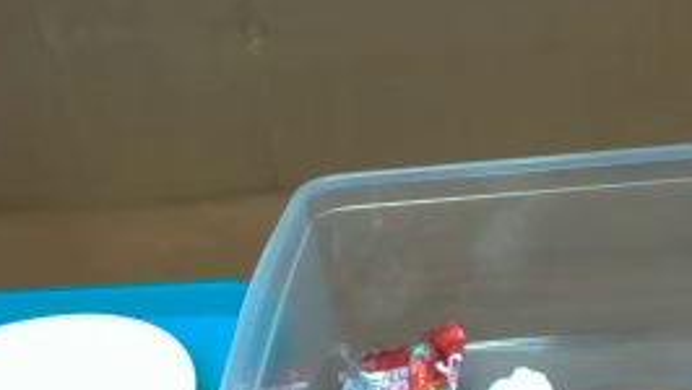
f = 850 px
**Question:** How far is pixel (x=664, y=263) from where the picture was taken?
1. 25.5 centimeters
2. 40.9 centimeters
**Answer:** 2

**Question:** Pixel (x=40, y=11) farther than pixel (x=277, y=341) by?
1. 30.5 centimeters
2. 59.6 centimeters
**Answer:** 1

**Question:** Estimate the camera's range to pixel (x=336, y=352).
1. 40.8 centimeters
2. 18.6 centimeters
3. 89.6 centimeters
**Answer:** 1

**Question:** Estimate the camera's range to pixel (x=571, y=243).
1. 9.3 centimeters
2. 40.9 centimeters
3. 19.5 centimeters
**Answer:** 2

